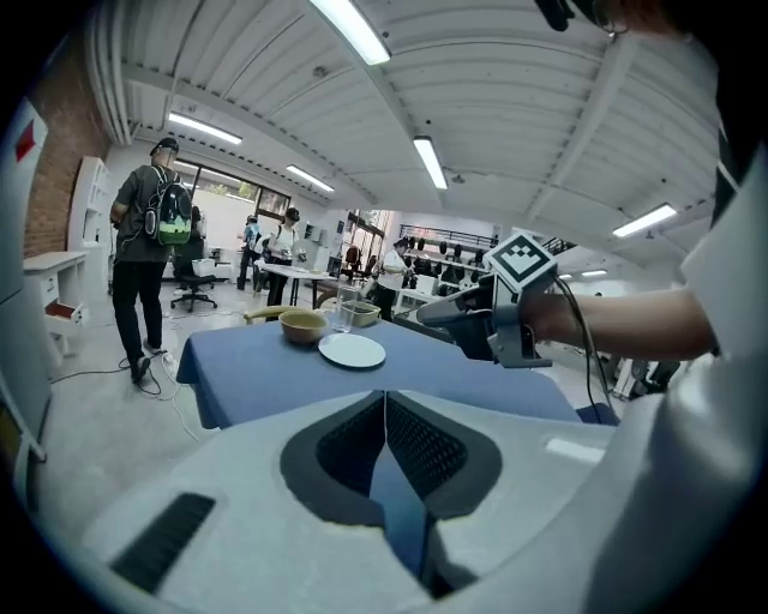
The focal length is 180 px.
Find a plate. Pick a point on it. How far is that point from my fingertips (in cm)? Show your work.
Where the fingertips would meet: pixel (397, 387), depth ≈ 11.0 cm
Plate: pixel (348, 350), depth ≈ 40.2 cm
Forward = object depth − fingertip depth = 40.2 − 11.0 = 29.2 cm
Right of the fingertips ≈ -9.1 cm
Down from the fingertips ≈ 5.4 cm
Total distance = √(forward² + right² + down²) = √(29.2² + (-9.1)² + 5.4²) = 31.1 cm
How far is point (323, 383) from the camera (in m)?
0.284
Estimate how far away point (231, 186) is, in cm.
294.9
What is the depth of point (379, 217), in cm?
506.8
